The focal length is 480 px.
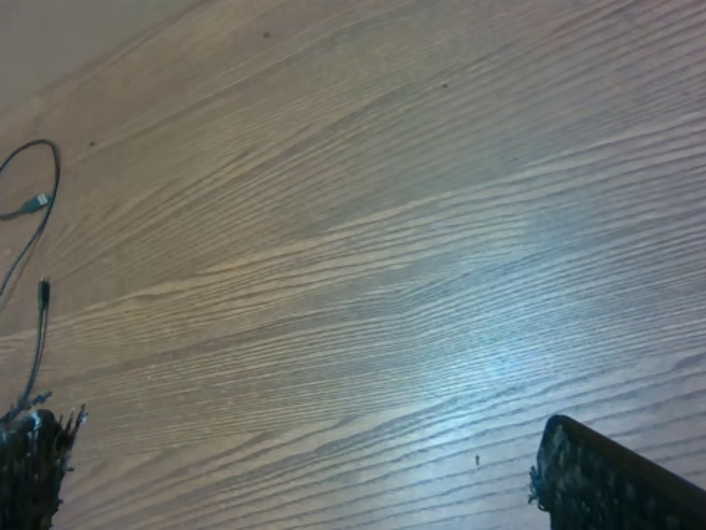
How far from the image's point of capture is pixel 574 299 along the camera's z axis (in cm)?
35.2

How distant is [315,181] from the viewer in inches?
17.96

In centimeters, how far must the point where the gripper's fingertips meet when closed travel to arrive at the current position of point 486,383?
28.5

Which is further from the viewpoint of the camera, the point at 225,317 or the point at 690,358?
the point at 225,317

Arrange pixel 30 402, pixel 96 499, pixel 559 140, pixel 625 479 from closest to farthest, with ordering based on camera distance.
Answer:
pixel 625 479
pixel 559 140
pixel 96 499
pixel 30 402

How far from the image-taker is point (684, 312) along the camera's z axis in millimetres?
329

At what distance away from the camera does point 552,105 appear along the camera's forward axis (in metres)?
0.400

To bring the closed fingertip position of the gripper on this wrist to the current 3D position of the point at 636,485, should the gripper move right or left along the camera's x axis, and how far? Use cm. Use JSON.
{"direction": "right", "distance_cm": 5.0}

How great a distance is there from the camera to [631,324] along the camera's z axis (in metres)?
0.336

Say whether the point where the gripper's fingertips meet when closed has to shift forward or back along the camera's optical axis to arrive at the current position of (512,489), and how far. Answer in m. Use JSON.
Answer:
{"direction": "forward", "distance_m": 0.236}

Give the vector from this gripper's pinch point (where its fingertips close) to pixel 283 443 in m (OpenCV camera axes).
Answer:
(-0.049, 0.113, 0.296)

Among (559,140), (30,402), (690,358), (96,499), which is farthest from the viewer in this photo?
(30,402)

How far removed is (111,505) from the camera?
42.6cm

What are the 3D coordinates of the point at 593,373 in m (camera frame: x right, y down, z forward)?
(0.160, 0.073, 0.335)

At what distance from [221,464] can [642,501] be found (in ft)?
1.280

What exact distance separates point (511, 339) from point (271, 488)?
222 mm

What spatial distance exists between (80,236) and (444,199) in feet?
1.409

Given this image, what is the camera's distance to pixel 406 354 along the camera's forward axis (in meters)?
0.379

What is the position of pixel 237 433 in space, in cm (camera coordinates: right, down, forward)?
(-10.1, 14.6, 40.6)

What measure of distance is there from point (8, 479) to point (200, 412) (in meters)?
0.377

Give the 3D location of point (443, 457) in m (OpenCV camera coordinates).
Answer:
(0.064, 0.138, 0.349)

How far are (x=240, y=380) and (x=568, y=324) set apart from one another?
10.57 inches

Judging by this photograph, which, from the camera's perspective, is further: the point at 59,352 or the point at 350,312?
the point at 59,352

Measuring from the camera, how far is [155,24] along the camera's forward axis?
2.011 ft

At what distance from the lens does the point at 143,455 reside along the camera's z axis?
43.0cm

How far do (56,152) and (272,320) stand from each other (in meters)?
0.430

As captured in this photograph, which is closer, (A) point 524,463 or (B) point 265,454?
(A) point 524,463
